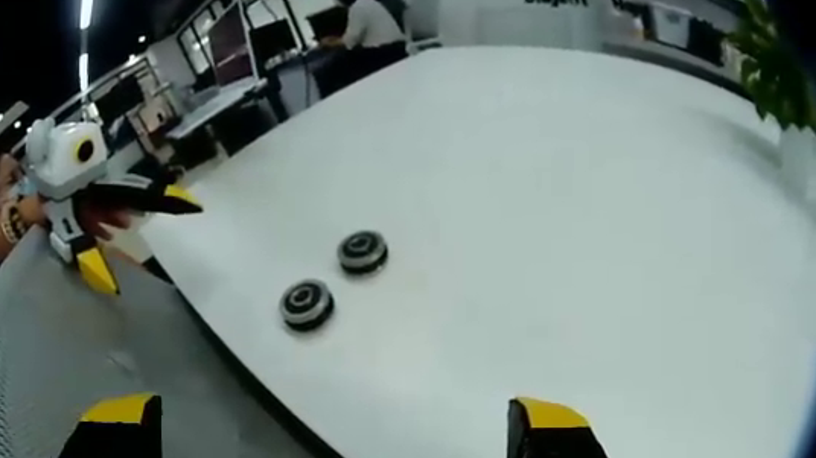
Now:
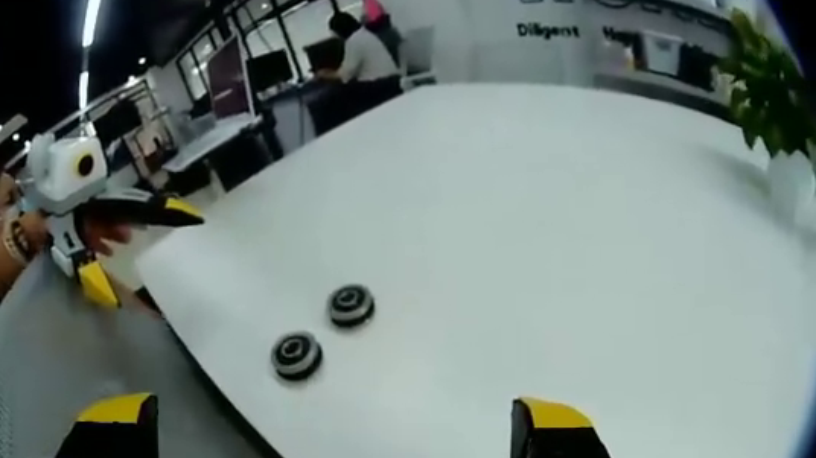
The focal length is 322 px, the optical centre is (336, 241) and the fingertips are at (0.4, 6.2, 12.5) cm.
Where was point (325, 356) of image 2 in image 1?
[336, 304]
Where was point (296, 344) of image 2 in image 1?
[306, 292]
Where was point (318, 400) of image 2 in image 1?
[329, 353]
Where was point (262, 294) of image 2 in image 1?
[267, 255]
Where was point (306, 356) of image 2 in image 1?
[316, 305]
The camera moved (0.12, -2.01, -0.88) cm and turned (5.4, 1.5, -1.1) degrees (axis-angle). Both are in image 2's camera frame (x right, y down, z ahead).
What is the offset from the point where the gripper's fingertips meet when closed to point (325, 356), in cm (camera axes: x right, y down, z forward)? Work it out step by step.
Match in image 1: (336, 304)
Lens distortion: too large to triangulate
Depth by eye: about 26.1 cm
Right of the camera: about -0.9 cm
Down from the camera: about 9.7 cm
From the fingertips = (right, down, depth) - fingertips = (-0.9, 9.7, 26.1) - (0.4, 6.2, 12.5) = (-1.3, 3.5, 13.6) cm
Is that point where the fingertips would close? no
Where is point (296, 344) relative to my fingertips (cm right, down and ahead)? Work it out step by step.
Match in image 1: (306, 292)
Lens distortion: too large to triangulate
Depth by eye: about 25.7 cm
Right of the camera: about -3.3 cm
Down from the camera: about 8.5 cm
From the fingertips = (right, down, depth) - fingertips = (-3.3, 8.5, 25.7) - (0.4, 6.2, 12.5) = (-3.7, 2.3, 13.2) cm
Is that point where the fingertips would close? no
